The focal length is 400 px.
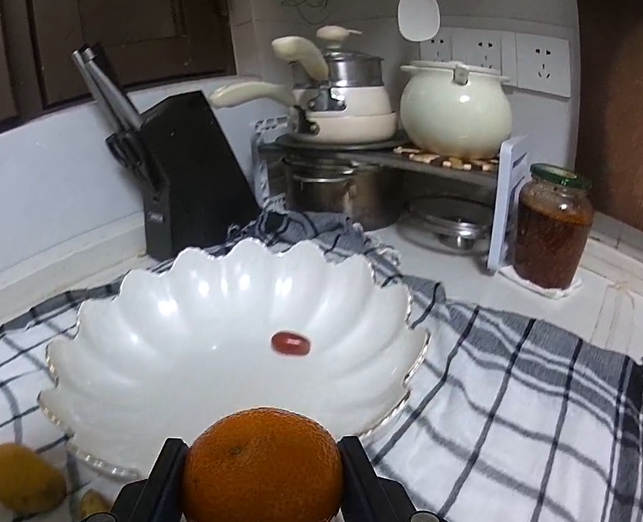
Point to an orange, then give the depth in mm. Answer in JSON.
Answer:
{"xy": [262, 484], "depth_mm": 84}

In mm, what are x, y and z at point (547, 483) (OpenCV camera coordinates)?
(168, 143, 215)

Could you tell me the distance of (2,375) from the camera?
0.317 metres

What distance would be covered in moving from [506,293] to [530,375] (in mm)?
159

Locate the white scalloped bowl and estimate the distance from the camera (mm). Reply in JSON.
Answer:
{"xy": [153, 364], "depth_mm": 324}

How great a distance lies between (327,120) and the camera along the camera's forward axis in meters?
0.556

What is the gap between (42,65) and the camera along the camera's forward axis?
17.39 inches

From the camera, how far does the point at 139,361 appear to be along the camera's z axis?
32.1 centimetres

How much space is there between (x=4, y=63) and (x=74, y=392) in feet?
1.537

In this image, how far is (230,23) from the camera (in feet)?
2.154

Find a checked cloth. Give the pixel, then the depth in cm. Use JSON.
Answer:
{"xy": [512, 390], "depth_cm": 30.0}

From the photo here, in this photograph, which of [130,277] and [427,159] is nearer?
[130,277]

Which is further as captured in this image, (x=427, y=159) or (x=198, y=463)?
(x=427, y=159)

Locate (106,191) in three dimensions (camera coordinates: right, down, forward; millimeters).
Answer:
(-313, -117, 526)

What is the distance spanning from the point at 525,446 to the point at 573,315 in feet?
0.775

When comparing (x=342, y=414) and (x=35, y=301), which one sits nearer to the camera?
(x=342, y=414)

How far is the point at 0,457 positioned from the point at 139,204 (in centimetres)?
45.2

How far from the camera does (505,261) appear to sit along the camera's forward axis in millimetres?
493

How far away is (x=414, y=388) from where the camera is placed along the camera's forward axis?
1.006 feet

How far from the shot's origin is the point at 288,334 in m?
0.335
